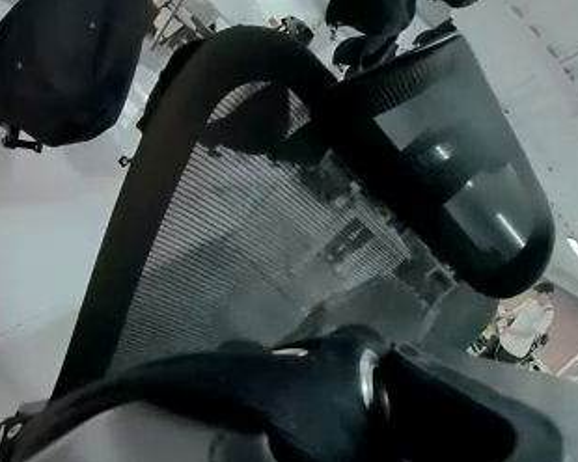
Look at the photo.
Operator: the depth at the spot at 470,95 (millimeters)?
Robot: 209
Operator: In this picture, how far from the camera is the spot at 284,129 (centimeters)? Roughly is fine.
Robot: 24
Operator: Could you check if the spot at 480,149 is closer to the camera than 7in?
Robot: No
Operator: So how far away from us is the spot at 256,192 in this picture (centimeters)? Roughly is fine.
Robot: 26
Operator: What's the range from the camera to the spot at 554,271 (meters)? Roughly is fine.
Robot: 3.71
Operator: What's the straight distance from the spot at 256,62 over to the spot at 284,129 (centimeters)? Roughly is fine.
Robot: 6
